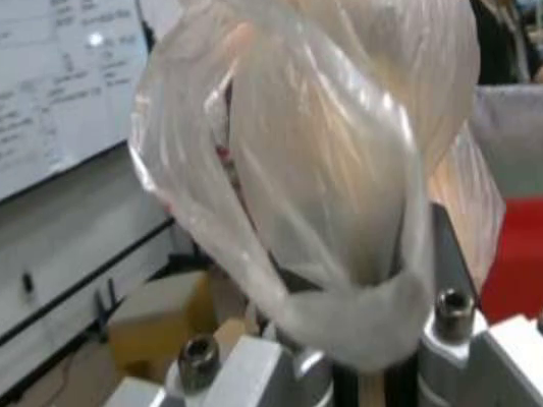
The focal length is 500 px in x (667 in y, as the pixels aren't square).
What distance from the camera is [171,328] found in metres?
1.929

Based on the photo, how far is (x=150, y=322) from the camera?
1935 millimetres

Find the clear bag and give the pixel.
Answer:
(321, 125)

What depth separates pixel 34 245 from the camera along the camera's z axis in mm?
2622

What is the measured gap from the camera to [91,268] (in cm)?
289.1

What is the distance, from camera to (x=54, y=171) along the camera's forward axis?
8.052 ft

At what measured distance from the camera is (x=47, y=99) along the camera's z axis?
241.8cm

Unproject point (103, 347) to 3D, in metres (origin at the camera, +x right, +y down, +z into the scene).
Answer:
(-0.875, 0.563, 2.719)

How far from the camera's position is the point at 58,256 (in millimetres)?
2730

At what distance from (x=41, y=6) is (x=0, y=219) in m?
0.789

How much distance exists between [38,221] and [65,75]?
1.918 feet

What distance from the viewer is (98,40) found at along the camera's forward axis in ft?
8.629

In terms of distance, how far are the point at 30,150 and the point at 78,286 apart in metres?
0.675

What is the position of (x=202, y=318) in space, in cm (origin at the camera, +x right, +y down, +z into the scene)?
(-26.8, 33.9, 201.1)
